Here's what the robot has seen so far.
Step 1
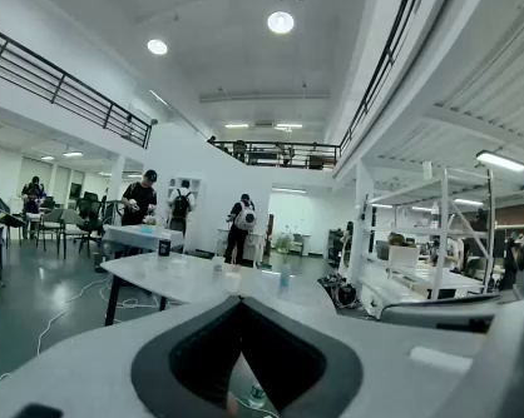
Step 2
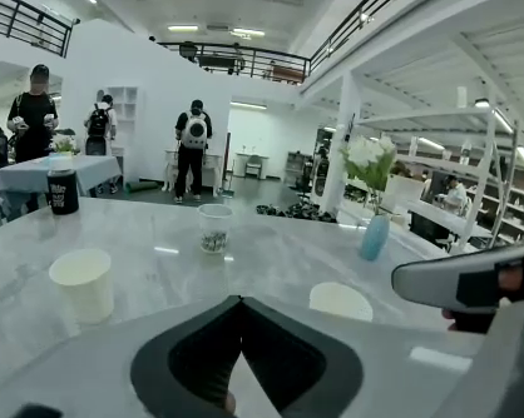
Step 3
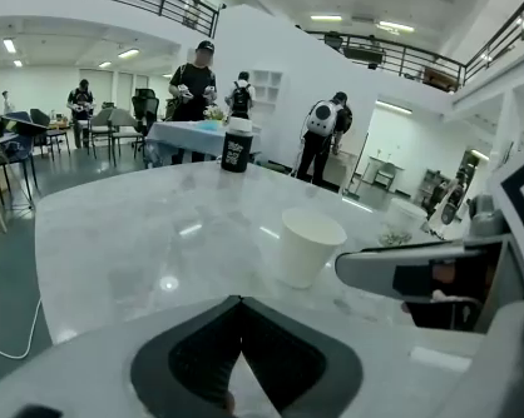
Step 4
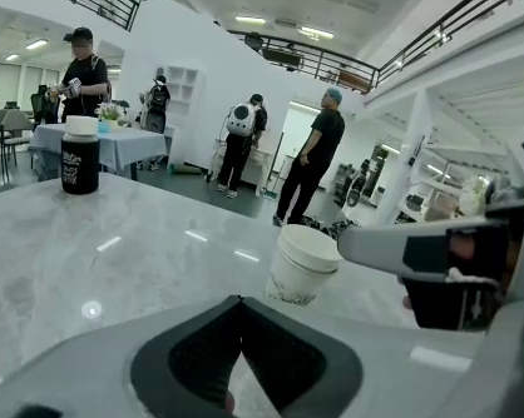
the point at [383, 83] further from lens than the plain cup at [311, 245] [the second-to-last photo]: yes
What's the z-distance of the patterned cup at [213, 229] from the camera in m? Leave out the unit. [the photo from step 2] 0.35
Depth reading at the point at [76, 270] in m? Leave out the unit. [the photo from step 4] 0.16
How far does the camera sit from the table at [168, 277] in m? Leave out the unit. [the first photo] 0.85
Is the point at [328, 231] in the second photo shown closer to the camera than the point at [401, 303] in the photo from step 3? no
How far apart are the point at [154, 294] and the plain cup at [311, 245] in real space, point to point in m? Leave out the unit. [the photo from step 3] 0.16
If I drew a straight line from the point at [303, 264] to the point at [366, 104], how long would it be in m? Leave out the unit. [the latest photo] 5.56
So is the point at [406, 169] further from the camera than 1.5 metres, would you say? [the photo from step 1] yes
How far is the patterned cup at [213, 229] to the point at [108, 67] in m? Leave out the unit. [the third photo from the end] 4.50
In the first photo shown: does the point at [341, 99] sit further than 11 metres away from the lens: no
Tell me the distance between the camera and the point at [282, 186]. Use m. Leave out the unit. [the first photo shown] 6.55
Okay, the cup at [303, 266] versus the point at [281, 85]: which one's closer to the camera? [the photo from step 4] cup at [303, 266]
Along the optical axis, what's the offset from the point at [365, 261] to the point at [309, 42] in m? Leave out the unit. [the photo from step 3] 2.76
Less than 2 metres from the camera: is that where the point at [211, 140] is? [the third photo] yes
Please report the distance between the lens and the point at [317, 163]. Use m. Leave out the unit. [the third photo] 2.91
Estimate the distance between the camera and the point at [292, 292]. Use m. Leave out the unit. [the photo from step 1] 0.93
